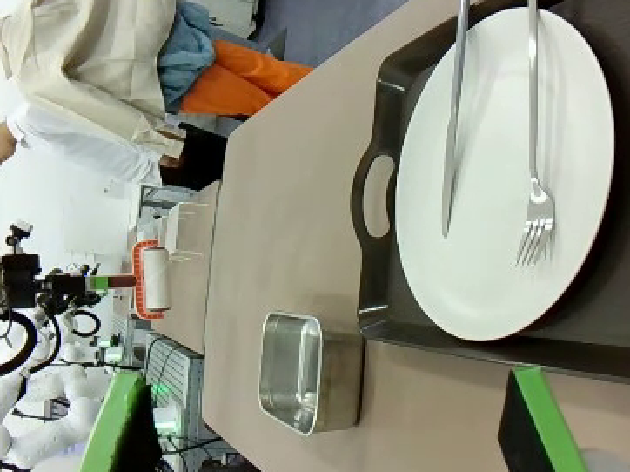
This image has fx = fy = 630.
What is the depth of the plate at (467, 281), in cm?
47.7
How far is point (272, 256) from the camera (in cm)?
96.1
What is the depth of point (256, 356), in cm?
97.5
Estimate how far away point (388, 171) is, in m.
0.669
